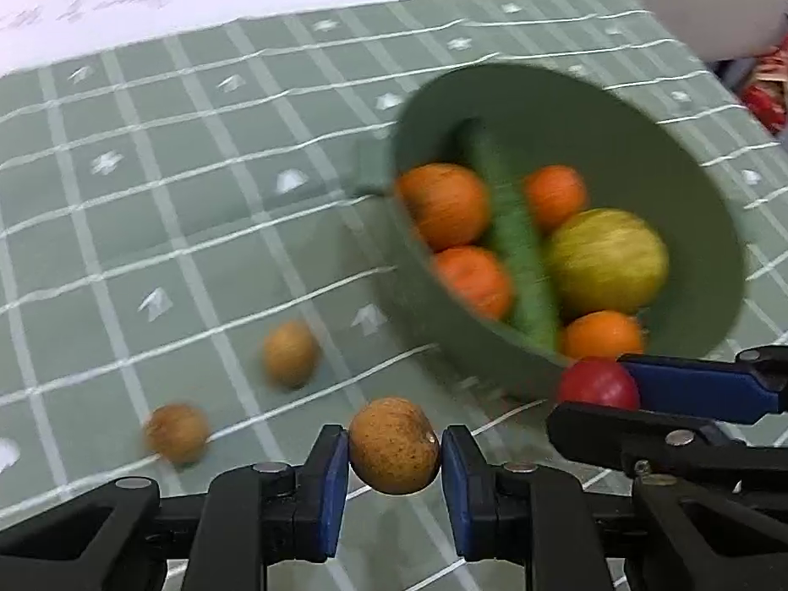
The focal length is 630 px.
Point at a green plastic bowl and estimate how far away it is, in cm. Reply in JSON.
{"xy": [547, 117], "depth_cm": 36.3}
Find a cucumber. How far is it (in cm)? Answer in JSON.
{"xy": [514, 240], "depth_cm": 31.4}
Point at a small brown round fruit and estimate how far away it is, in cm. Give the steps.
Pixel: (391, 442)
Endpoints: (390, 397), (397, 494)
Apparent size = √((397 − 390)² + (494 − 397)²) = 97 px
Actual size ≈ 2.5 cm
Distance from the camera = focal length × actual size ÷ apparent size = 630 × 2.5 ÷ 97 = 16.2 cm
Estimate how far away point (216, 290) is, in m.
0.31
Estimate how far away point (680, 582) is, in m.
0.07
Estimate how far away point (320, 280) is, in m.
0.33
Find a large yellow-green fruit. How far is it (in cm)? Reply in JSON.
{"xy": [608, 263], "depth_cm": 30.7}
